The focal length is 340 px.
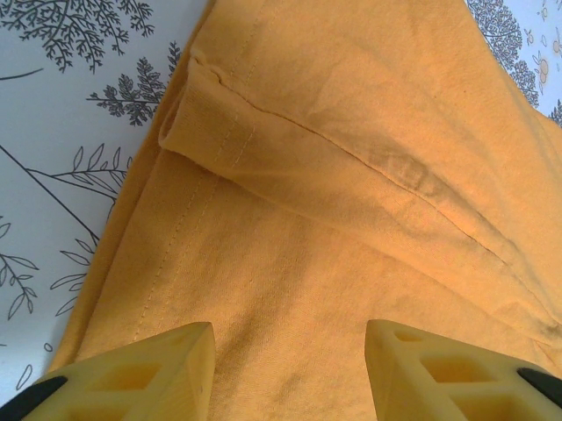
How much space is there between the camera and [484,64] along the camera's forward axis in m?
0.189

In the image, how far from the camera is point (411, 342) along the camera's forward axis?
0.245 ft

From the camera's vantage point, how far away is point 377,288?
0.164m

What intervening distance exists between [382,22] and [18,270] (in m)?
0.172

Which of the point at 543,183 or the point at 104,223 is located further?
the point at 543,183

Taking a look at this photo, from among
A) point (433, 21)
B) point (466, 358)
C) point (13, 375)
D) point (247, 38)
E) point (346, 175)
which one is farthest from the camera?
point (433, 21)

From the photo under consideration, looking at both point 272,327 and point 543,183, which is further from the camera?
point 543,183

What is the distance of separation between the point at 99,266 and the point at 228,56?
8.4 centimetres

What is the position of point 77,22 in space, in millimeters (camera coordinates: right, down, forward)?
(-61, -56, 101)

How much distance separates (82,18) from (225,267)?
90mm

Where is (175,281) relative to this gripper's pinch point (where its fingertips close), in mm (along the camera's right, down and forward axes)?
(-38, -10, 21)

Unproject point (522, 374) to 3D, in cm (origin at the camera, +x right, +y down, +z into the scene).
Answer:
(4.3, 3.0, 6.1)

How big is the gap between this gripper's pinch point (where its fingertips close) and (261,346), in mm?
45

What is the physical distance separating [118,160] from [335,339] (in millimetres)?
114

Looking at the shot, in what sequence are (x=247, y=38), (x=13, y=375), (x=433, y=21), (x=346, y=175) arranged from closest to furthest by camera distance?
(x=13, y=375), (x=247, y=38), (x=346, y=175), (x=433, y=21)

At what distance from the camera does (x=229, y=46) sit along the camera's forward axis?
4.84 inches

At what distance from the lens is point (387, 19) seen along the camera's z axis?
16.0cm

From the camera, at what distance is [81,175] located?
0.336ft

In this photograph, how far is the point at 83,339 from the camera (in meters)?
0.103

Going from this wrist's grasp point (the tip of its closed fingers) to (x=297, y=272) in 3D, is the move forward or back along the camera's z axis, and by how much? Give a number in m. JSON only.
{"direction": "forward", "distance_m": 0.045}

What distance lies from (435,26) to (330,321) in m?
0.155

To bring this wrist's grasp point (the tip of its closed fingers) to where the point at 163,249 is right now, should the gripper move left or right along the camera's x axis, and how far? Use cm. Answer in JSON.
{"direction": "left", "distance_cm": 4.2}

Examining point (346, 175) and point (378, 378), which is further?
point (346, 175)

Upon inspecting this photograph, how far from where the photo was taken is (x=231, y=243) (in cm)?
12.5

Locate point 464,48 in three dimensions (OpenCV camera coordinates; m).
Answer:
(0.097, -0.087, 0.182)

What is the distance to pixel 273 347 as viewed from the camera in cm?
13.6

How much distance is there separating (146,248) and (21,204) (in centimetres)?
3.6
